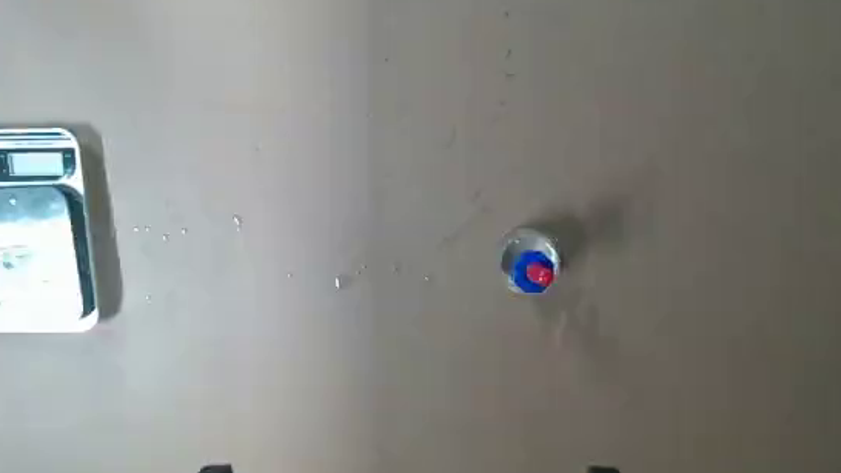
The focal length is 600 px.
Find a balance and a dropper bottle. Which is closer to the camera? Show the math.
Balance: at (46, 310), depth ~ 59.2 cm
Dropper bottle: at (532, 267), depth ~ 49.5 cm
Depths: 49.5 < 59.2
Closer: dropper bottle
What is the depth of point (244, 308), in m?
0.620
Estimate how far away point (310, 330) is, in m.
0.622
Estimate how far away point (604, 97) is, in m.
0.570
